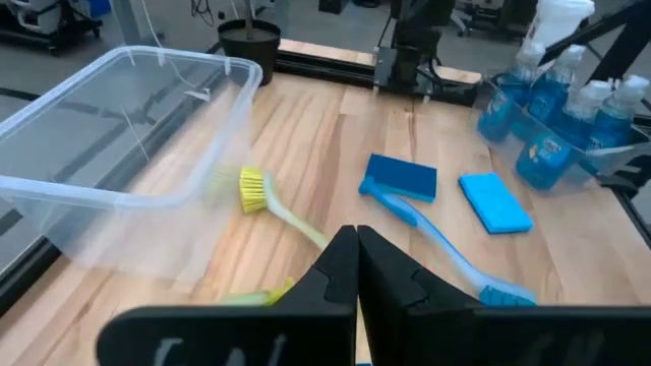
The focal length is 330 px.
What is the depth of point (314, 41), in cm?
301.8
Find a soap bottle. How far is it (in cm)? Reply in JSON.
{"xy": [547, 154], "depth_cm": 48.5}
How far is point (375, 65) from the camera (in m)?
0.736
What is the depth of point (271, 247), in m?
0.393
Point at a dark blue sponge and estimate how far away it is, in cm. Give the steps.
Position in the image: (405, 178)
Opposite edges: (366, 169), (435, 186)
Size in pixels = √((435 - 366)² + (186 - 169)²) = 71 px
Actual size ≈ 10.4 cm
Depth = focal length × actual size / size in pixels = 330 × 10.4 / 71 = 48.3 cm
